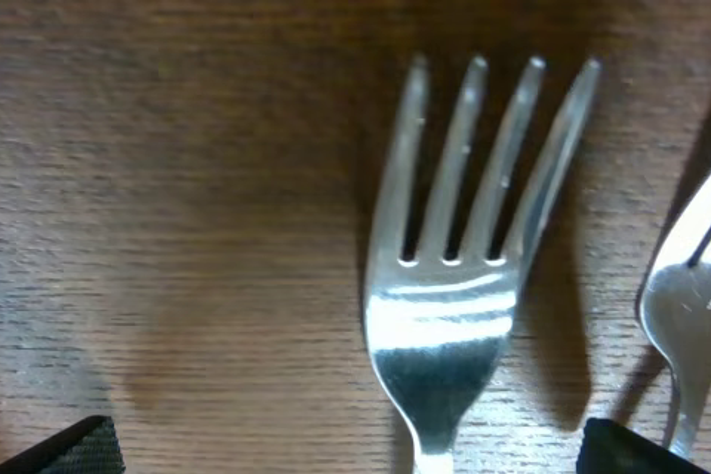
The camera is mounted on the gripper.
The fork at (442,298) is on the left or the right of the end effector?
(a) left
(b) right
b

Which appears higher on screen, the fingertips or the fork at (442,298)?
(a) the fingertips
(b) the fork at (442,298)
b

